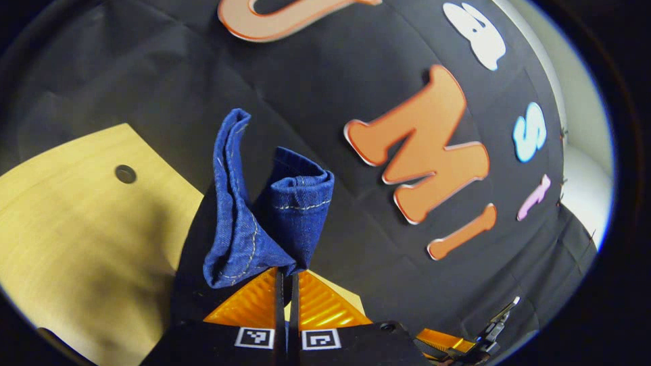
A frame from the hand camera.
For this image, determine the depth of the spot at x=352, y=169. (Unit: centimeters)
Answer: It's 47.8 cm away.
Which one's further back, the spot at x=147, y=217 or the spot at x=461, y=211?
Answer: The spot at x=461, y=211.
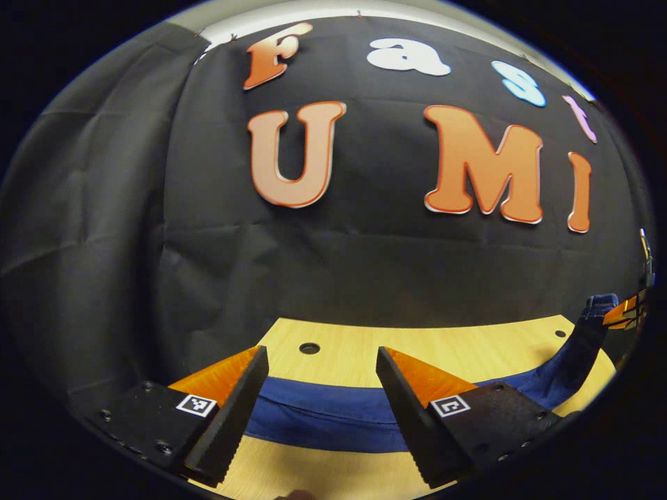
For this image, determine the depth of the jeans near x=323, y=417. (Unit: centimeters)
Answer: It's 30.3 cm away.
